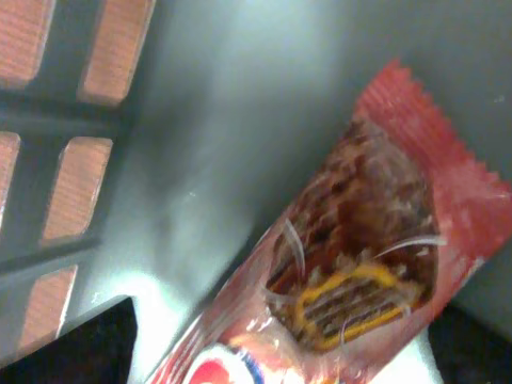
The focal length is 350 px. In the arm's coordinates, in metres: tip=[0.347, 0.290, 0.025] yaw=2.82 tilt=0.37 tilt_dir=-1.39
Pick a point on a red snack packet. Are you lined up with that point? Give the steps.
Red snack packet: at (402, 214)
Where the gripper would land: (279, 314)
Gap right in the image ≈ 0.030 m
Gap up in the image ≈ 0.031 m
Image right, in the arm's axes = (cos(yaw), sin(yaw)) = (cos(2.82), sin(2.82)) = (-0.949, 0.316)
Image up, in the arm's axes = (-sin(yaw), cos(yaw)) = (-0.316, -0.949)
Move = gap right × image right + gap up × image up = 0.030 × (-0.949, 0.316) + 0.031 × (-0.316, -0.949) = (-0.038, -0.020) m
New position = tip + move = (0.347, 0.290) + (-0.038, -0.020) = (0.309, 0.270) m
Distance to move = √((-0.038)² + (-0.020)²) = 0.043 m
Lined up (within 0.02 m)? 0.043 ≥ 0.02, so no
